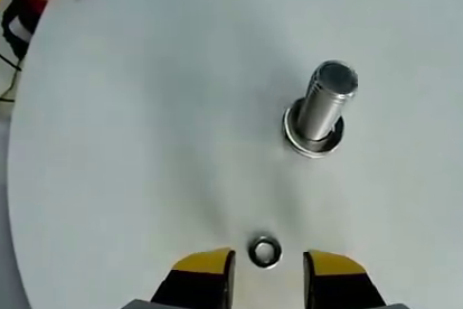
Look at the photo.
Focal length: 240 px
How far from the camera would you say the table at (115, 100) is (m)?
0.163
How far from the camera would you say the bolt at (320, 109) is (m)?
0.099
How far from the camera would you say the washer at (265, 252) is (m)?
0.131
